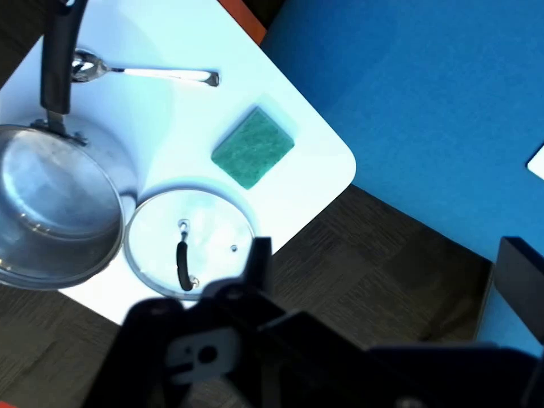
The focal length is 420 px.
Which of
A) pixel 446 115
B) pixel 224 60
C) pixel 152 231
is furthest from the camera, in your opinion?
pixel 446 115

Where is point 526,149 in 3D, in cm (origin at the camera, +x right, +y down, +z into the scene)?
(45.6, -9.7, 71.3)

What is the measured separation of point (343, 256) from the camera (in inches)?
50.76

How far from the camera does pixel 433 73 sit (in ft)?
2.123

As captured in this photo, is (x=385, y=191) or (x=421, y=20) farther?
(x=385, y=191)

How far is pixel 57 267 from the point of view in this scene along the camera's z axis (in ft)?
1.577

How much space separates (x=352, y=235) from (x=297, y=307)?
0.319 meters

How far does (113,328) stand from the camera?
1.391 m

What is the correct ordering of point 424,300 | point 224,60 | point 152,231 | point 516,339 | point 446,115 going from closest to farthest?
point 224,60, point 152,231, point 446,115, point 516,339, point 424,300

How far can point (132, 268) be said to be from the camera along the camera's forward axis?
547 mm

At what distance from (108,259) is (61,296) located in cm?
102.0

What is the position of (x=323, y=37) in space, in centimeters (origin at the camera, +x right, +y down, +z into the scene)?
(7.8, -25.0, 61.9)

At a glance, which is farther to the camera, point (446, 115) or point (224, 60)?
point (446, 115)

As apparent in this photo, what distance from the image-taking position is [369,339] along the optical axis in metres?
1.470

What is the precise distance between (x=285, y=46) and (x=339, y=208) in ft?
2.125

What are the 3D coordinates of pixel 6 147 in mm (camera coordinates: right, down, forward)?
(-282, -61, 468)

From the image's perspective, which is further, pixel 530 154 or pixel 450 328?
pixel 450 328

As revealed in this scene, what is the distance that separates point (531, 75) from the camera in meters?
0.653

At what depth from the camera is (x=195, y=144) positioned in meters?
0.501

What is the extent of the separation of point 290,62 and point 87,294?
1.447 ft

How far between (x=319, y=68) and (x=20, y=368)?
142.3 centimetres

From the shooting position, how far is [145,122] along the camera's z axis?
48.7cm

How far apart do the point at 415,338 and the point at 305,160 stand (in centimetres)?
121.8
